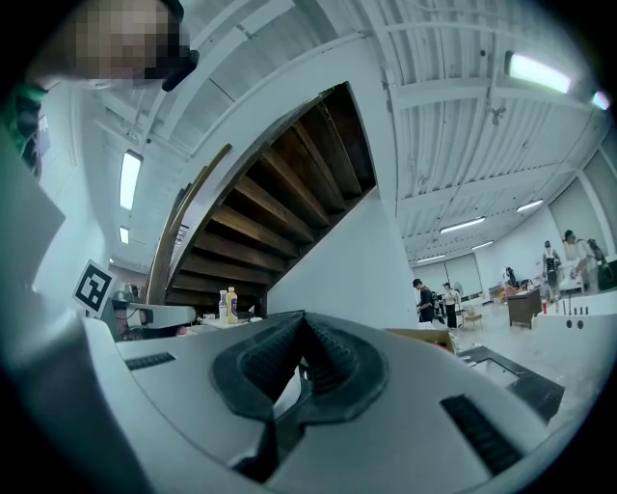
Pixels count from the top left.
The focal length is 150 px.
> Which one is less deep in the scene, pixel [215, 322] or pixel [204, 231]?
Pixel [215, 322].
> Along the camera's viewing axis, how much farther is pixel [245, 301] than pixel [238, 239]? A rough figure will do.
24 inches.
> What distance separates pixel [355, 126] from the camera? A rough figure will do.
43 inches.
> What's the spatial distance between pixel [355, 126] and pixel [204, 231]? A rough figure will do.
64 inches.
